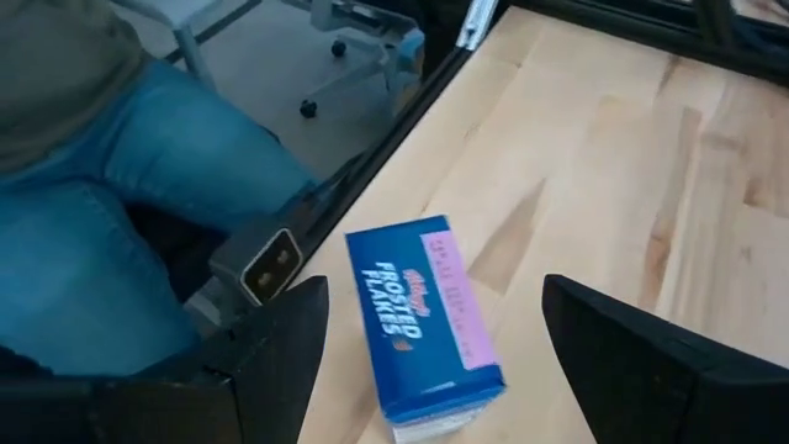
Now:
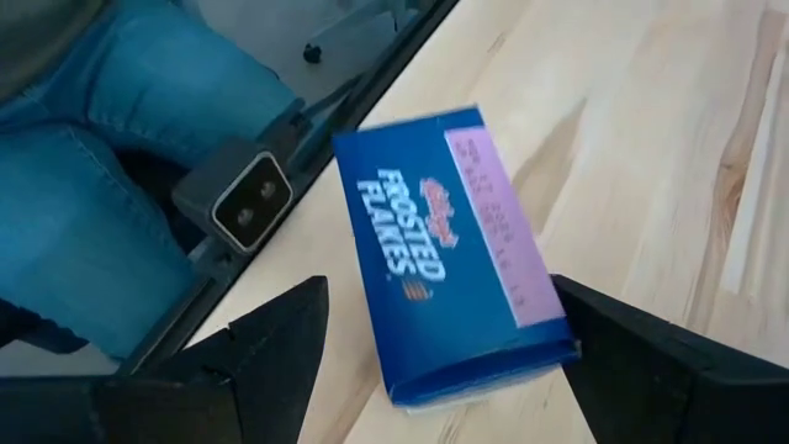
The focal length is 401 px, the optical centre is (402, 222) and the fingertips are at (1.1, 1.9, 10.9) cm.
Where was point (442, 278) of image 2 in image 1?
[419, 337]
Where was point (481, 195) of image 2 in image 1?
[445, 280]
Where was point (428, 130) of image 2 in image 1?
[410, 232]
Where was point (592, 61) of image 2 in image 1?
[549, 147]
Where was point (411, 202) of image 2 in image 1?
[399, 286]
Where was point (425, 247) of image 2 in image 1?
[408, 316]
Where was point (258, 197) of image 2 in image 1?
[275, 263]
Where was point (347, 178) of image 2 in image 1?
[355, 267]
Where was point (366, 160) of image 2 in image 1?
[368, 254]
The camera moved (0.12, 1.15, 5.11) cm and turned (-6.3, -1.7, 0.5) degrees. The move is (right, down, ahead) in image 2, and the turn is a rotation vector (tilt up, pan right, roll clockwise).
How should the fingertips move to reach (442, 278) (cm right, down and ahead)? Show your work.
Same point in image 1: (419, 337)
Lens distortion: small
Without the rotation = (419, 337) rotated by (6.3, 1.7, -0.5) degrees = (431, 291)
Disparity in y = 291 − 278 = 13 px
Pixels from centre = 291 − 222 = 69 px
Depth = (focal length × move down − pixels from centre × move ahead) ÷ disparity = (401 × 1.15 − 69 × 5.11) ÷ 13 = (461.15 − 352.59) ÷ 13 = 108.56 ÷ 13 = 8.4 cm
Right of the camera = (x − centre x) × depth ÷ focal length = (442 − 402) × 8.4 ÷ 401 = 0.8 cm
Down from the camera = (y − centre y) × depth ÷ focal length = (278 − 222) × 8.4 ÷ 401 = 1.2 cm
From the fingertips = (right, down, depth) − fingertips = (0.8, 1.2, 8.4) − (1.1, 1.9, 10.9) = (-0.3, -0.7, -2.5) cm
If I closed now, would that point be between the fingertips? maybe
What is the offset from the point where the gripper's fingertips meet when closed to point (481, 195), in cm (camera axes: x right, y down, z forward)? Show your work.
Same point in image 1: (445, 280)
Lens distortion: small
Without the rotation = (445, 280) rotated by (6.3, 1.7, -0.5) degrees = (457, 235)
Disparity in y = 235 − 195 = 40 px
Pixels from centre = 235 − 222 = 13 px
Depth = (focal length × move down − pixels from centre × move ahead) ÷ disparity = (401 × 1.15 − 13 × 5.11) ÷ 40 = (461.15 − 66.43) ÷ 40 = 394.72 ÷ 40 = 9.9 cm
Right of the camera = (x − centre x) × depth ÷ focal length = (481 − 402) × 9.9 ÷ 401 = 2.0 cm
Down from the camera = (y − centre y) × depth ÷ focal length = (195 − 222) × 9.9 ÷ 401 = -0.7 cm
From the fingertips = (right, down, depth) − fingertips = (2.0, -0.7, 9.9) − (1.1, 1.9, 10.9) = (0.9, -2.6, -1.0) cm
If I closed now, would that point be between the fingertips? no
